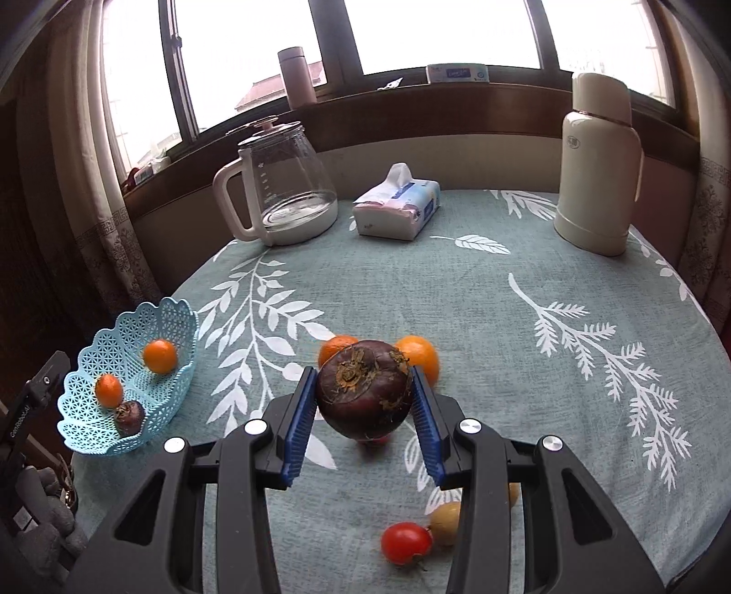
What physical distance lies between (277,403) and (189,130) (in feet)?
3.214

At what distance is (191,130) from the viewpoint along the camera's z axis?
66.9cm

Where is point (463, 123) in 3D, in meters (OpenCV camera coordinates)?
(0.207, -0.369, 0.470)

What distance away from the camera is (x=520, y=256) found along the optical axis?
0.297 m

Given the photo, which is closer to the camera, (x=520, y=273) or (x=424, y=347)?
(x=424, y=347)

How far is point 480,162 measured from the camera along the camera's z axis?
509mm

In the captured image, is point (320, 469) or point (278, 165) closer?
point (320, 469)

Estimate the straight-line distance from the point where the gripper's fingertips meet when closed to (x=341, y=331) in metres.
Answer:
0.142

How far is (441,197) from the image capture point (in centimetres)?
47.4

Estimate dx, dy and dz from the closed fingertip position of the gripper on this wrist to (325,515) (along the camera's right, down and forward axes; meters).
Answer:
(-0.025, 0.100, 0.011)

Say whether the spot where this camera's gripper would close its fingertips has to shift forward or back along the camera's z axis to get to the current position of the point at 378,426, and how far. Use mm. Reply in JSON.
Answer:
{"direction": "back", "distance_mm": 34}

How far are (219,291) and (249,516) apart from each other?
37.3cm

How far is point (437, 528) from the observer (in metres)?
0.110

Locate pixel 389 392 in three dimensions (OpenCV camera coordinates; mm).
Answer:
(9, 32, 97)

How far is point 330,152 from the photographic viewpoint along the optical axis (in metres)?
0.569

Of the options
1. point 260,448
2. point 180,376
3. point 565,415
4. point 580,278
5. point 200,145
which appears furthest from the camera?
point 200,145

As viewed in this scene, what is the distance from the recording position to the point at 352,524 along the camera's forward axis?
134 mm

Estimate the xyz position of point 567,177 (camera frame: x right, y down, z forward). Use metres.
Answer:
(0.282, -0.172, 0.285)

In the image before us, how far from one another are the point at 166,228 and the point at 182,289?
0.574 metres

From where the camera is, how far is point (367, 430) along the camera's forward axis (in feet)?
0.314

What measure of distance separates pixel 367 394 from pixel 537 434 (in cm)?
14.3

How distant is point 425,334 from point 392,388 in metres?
0.155

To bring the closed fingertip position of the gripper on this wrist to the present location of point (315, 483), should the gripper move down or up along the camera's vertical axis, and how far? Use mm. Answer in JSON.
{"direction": "down", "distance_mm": 87}

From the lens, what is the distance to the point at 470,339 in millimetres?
229

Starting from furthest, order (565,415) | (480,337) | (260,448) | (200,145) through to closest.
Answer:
(200,145) > (480,337) > (565,415) > (260,448)

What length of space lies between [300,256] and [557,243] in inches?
14.38

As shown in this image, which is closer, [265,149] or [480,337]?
[480,337]
